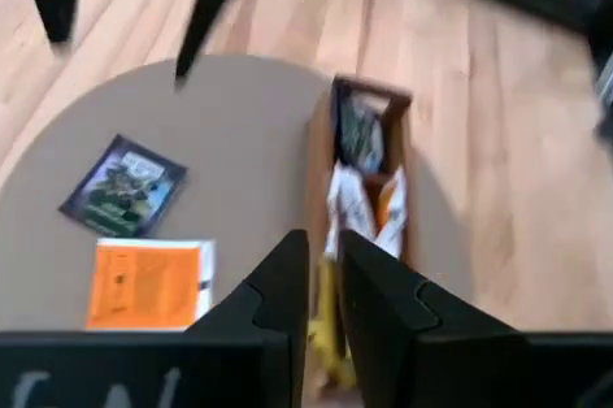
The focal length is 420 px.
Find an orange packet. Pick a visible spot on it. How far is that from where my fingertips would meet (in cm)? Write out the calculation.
Where the fingertips would meet: pixel (325, 251), depth: about 11.0 cm
Orange packet: pixel (151, 273), depth: about 29.4 cm
Forward = object depth - fingertip depth = 29.4 - 11.0 = 18.4 cm
Right of the fingertips: about -10.5 cm
Down from the fingertips: about 4.8 cm
Distance = sqrt(forward^2 + right^2 + down^2) = sqrt(18.4^2 + (-10.5)^2 + 4.8^2) = 21.7 cm
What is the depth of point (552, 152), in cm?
47.8
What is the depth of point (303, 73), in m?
0.428
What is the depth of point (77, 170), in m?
0.318
